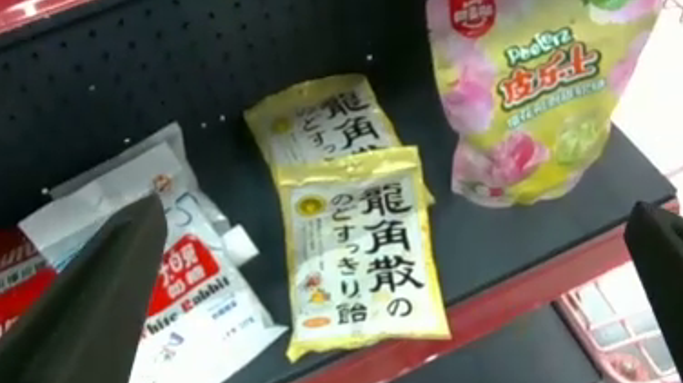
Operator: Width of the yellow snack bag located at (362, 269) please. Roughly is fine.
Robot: Around 12 cm across.
